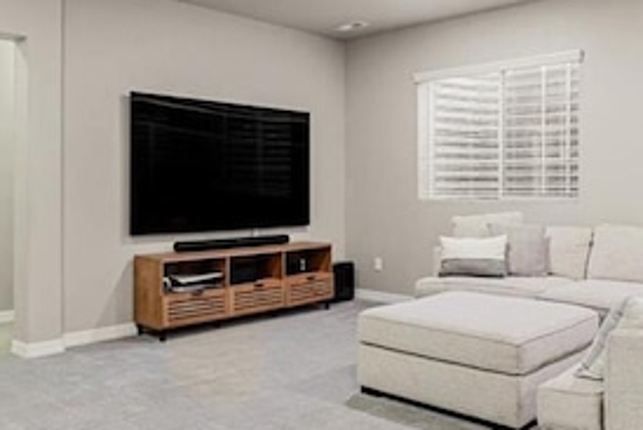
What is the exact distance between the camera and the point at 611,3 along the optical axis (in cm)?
509

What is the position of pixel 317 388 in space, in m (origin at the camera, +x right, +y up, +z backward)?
(-0.02, -0.98, -3.77)

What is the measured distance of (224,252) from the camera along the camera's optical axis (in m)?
5.44

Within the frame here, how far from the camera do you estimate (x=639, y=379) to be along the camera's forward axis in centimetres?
211

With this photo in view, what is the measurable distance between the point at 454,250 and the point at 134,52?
2.95 m

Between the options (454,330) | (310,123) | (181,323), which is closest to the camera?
(454,330)

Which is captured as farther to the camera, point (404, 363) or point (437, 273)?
point (437, 273)

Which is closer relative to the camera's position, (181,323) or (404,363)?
(404,363)

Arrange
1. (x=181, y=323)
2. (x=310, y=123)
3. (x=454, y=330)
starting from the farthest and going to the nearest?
1. (x=310, y=123)
2. (x=181, y=323)
3. (x=454, y=330)

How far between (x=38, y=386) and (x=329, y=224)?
360cm

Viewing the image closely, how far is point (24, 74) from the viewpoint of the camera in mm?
4632

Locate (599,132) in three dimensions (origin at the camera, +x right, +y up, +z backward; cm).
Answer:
(218, 65, -520)

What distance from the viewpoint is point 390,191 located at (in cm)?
664

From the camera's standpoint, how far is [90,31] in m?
5.01

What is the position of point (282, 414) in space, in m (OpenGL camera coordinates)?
(-0.19, -1.00, -3.35)

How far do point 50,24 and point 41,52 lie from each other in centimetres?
22

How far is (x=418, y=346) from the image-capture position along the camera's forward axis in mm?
3389

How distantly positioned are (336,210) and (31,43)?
342cm

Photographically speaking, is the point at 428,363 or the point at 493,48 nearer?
the point at 428,363

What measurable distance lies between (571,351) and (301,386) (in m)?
1.49

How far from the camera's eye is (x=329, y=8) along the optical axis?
18.8 ft

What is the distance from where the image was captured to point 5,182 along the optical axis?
19.2 ft

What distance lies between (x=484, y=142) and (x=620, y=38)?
1.42 metres
